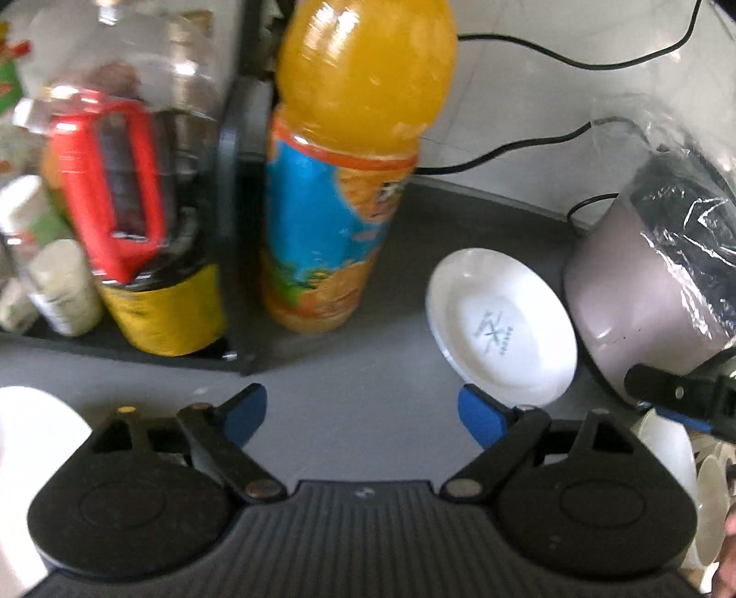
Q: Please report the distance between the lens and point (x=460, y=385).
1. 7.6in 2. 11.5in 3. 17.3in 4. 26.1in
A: 2
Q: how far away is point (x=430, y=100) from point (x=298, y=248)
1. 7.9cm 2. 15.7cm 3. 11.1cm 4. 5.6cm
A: 3
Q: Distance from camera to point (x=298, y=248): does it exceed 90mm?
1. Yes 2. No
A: 1
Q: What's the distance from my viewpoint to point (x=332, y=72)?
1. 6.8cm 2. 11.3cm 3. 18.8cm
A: 2
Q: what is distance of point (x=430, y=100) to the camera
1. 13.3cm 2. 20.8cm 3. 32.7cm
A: 1
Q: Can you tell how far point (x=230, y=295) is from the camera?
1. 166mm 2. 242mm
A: 1
